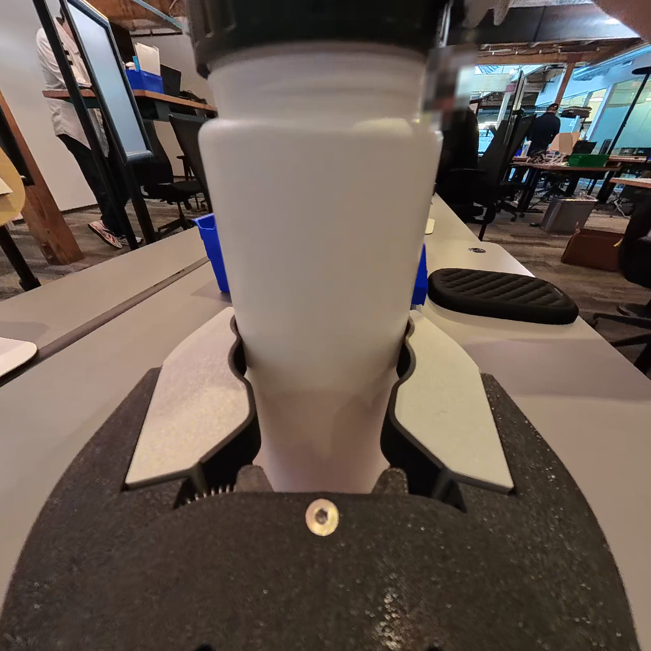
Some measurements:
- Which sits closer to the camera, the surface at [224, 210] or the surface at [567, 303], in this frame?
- Looks like the surface at [224, 210].
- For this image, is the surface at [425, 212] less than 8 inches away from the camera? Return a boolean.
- True
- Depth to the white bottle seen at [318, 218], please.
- Estimated at 2.6 inches.
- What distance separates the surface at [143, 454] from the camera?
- About 2.5 inches from the camera.
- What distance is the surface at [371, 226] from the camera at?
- Its depth is about 2.7 inches.
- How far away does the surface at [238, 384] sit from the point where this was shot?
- Maybe 3.2 inches.
